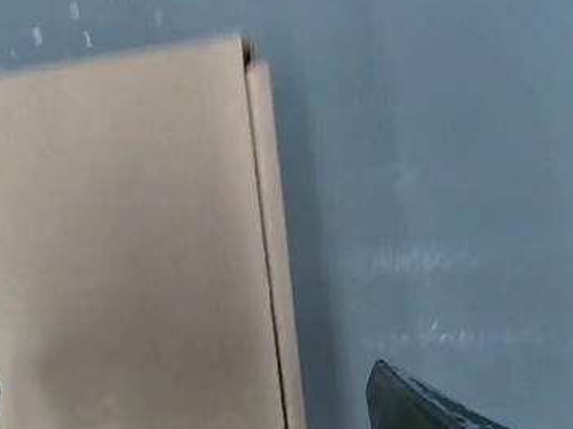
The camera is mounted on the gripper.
### From the tips of the fingers, how far forward along the approach axis is the box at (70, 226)? I need it in centimetres.
About 4.0 cm along the axis.

### The box, left of the hand or right of it?
It's left for the box.

